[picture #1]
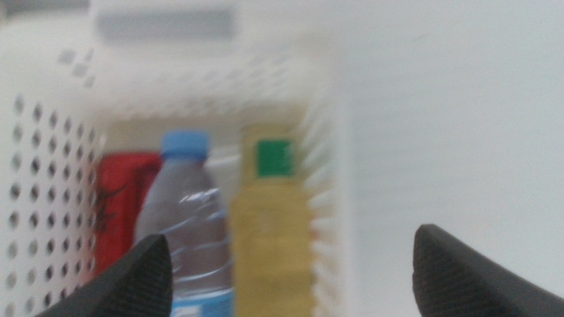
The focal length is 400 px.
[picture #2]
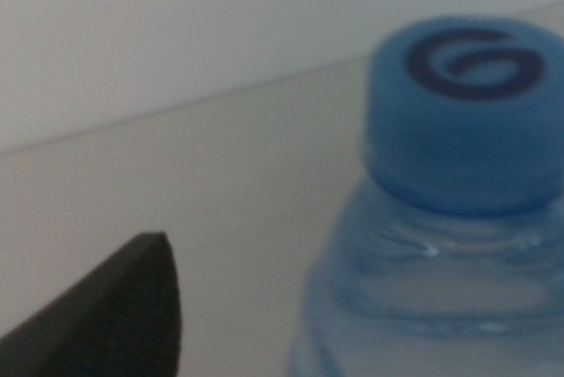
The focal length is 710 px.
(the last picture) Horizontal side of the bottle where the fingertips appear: left
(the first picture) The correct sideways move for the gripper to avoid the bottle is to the right.
